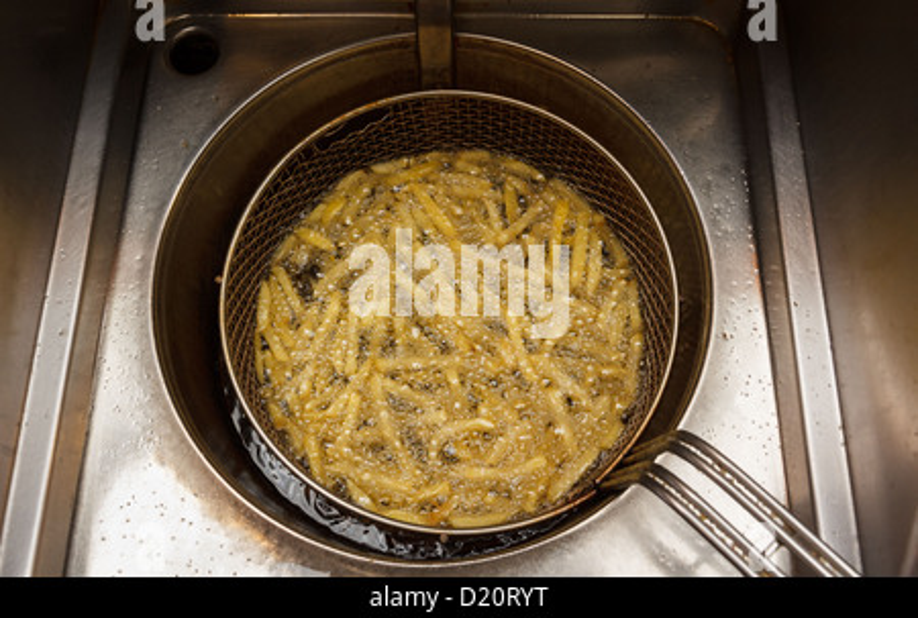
Can you tell whether the basket handle is broader than 0.6 inches? Yes or no?
Yes.
Width across the fryer basket, please.
Close to 11.5 inches.
Compute the depth of the basket handle in camera coordinates.
Somewhere near 22.2 inches.
